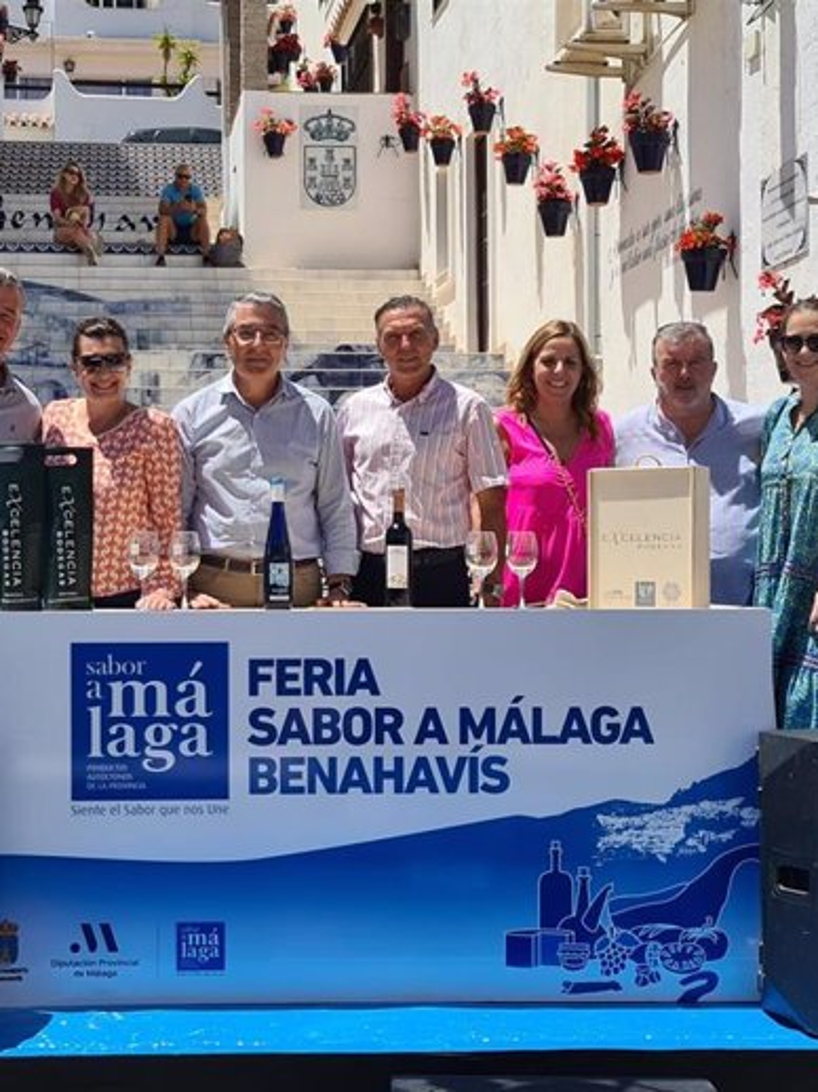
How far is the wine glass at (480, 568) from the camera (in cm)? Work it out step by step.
Edges: (482, 530), (481, 608)
Physical span ≈ 18.5 cm
Span in the image = √((482 − 481)² + (608 − 530)²) = 78 px
Focal length ≈ 1670 px
Depth = focal length × physical span ÷ span in the image = 1670 × 18.5 ÷ 78 = 396.1 cm
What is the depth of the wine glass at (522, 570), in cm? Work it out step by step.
Edges: (522, 531), (522, 608)
Physical span ≈ 18.4 cm
Span in the image = 608 − 531 = 77 px
Depth = focal length × physical span ÷ span in the image = 1670 × 18.4 ÷ 77 = 399.1 cm
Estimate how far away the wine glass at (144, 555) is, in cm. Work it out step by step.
Edges: (144, 530), (144, 581)
Physical span ≈ 12.0 cm
Span in the image = 581 − 530 = 51 px
Depth = focal length × physical span ÷ span in the image = 1670 × 12.0 ÷ 51 = 392.9 cm
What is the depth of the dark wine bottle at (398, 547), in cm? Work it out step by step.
Edges: (398, 487), (398, 606)
Physical span ≈ 29.3 cm
Span in the image = 606 − 487 = 119 px
Depth = focal length × physical span ÷ span in the image = 1670 × 29.3 ÷ 119 = 411.2 cm
